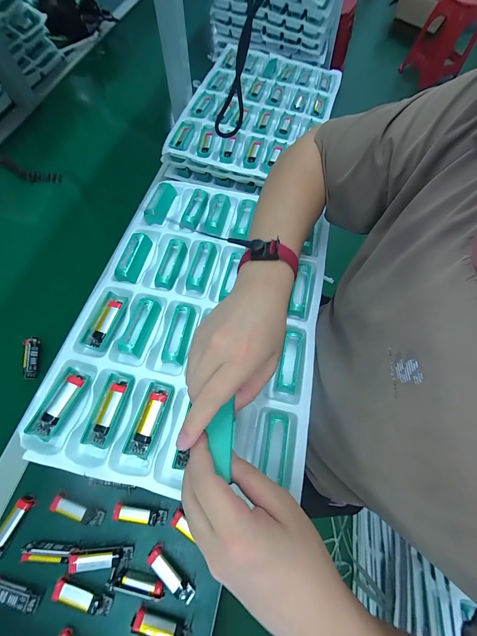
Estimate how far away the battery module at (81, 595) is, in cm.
31.6
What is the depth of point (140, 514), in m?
0.34
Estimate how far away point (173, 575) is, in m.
0.32
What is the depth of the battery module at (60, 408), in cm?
31.6
